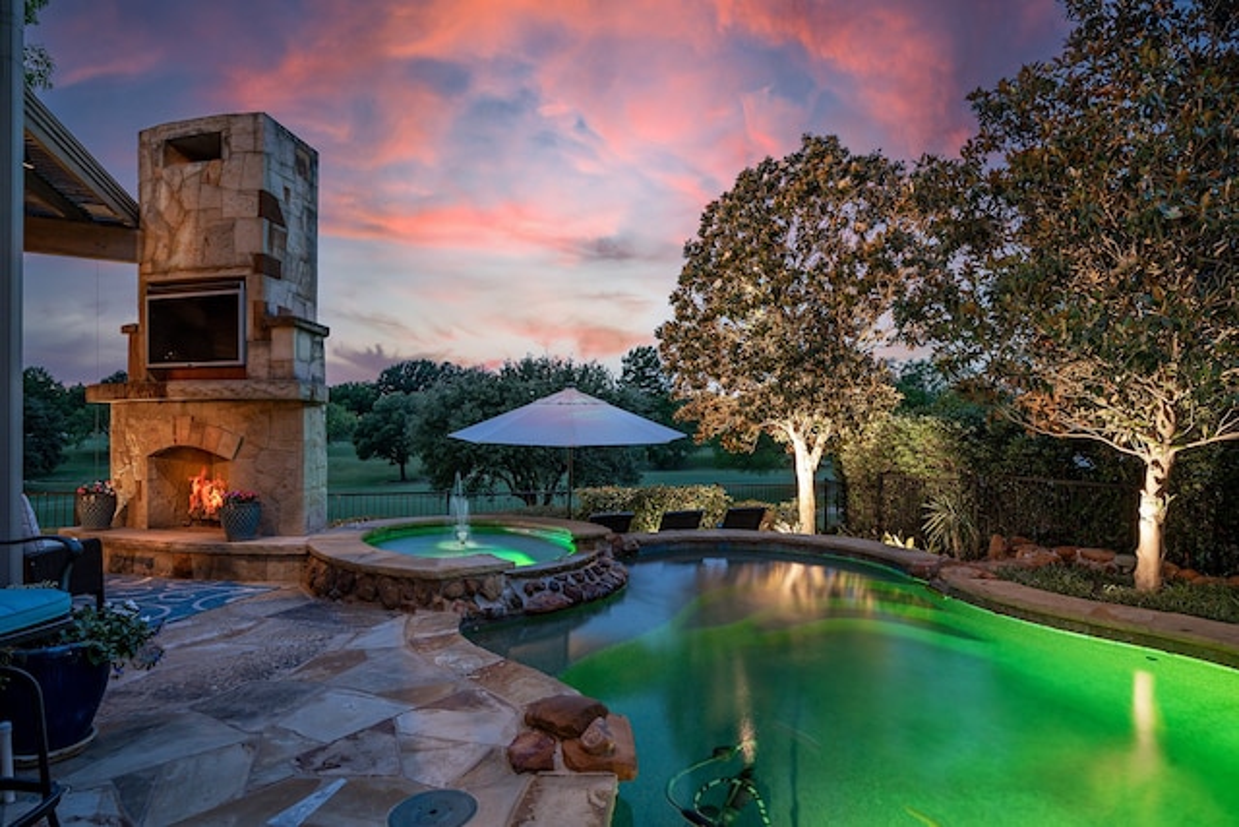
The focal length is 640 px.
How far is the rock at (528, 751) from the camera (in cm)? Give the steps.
Edges: (506, 751), (557, 751)
Actual size ~ 25.2 cm
Size in pixels = 557 - 506 = 51 px
Depth = focal length * actual size / size in pixels = 640 * 25.2 / 51 = 316.2 cm
